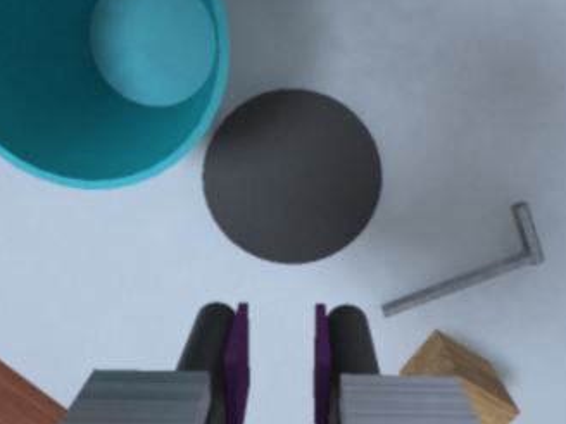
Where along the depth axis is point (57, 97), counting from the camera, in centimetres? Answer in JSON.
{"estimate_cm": 21.4}
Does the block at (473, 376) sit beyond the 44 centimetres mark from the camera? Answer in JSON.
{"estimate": false}
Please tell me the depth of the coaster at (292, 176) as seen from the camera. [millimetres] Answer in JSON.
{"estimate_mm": 266}
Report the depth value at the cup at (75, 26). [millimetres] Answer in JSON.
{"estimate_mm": 236}
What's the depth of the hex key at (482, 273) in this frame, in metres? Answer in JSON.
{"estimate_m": 0.277}
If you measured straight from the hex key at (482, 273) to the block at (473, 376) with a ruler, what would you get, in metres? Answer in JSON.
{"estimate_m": 0.053}
